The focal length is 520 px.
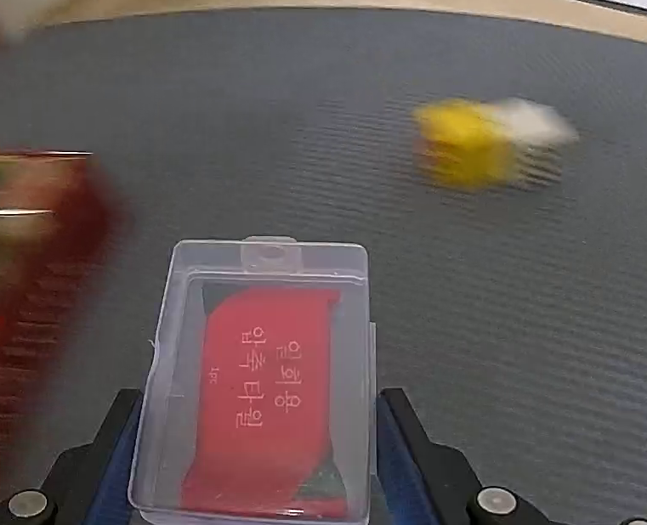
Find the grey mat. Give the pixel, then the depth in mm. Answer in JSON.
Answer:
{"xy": [604, 371], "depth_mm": 207}

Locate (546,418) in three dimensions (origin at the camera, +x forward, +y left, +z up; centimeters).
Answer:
(20.1, -9.5, -6.5)

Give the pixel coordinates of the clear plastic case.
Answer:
(253, 386)

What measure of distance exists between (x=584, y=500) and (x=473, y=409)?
6.3 cm

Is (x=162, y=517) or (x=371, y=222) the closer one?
(x=162, y=517)

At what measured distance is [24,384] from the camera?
230mm

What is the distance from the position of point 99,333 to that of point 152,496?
0.193 meters

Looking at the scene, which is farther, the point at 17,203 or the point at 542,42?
the point at 542,42

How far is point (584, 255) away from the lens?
0.242m

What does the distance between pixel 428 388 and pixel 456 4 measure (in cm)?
32.9

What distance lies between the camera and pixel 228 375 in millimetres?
106

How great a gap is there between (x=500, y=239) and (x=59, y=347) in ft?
0.783

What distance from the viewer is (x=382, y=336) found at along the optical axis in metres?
0.236

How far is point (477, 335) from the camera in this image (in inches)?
9.00

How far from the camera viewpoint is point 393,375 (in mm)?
224

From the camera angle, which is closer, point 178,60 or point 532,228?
point 532,228

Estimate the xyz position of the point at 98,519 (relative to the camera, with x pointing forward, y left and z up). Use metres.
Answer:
(0.070, 0.035, -0.041)

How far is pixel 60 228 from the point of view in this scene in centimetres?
25.4

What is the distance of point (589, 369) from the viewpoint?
0.209 m
